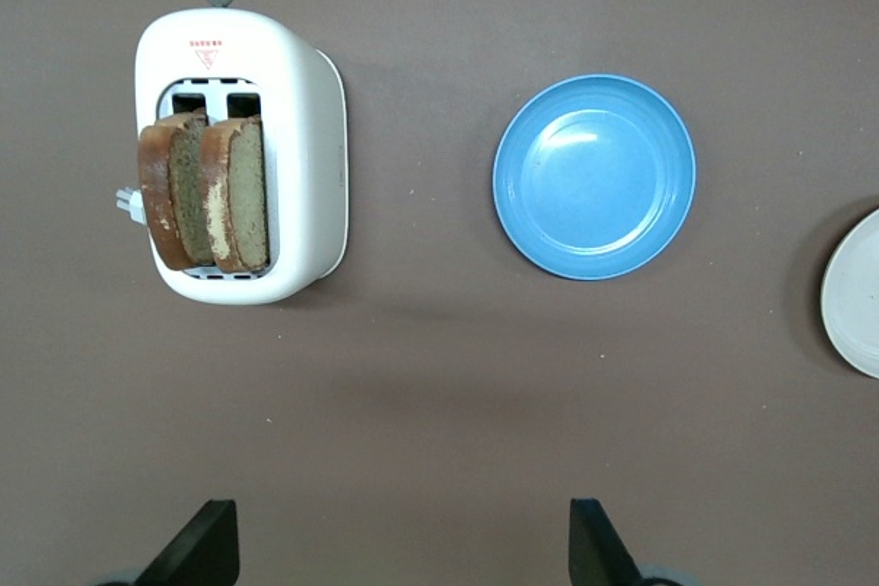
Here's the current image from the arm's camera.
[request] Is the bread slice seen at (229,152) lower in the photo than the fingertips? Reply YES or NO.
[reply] NO
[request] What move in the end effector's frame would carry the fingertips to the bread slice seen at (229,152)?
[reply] 12.8cm left / 13.9cm up / 21.7cm forward
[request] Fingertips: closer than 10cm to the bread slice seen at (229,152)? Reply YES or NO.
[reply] NO
